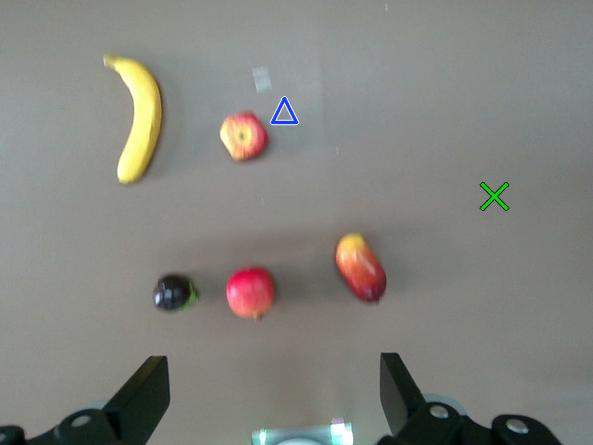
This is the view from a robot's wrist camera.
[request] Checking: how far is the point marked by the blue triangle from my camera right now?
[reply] ~56.6 centimeters
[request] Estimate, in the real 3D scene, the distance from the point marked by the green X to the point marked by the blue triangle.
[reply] ~37.9 centimeters
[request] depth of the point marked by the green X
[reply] ~59.9 centimeters
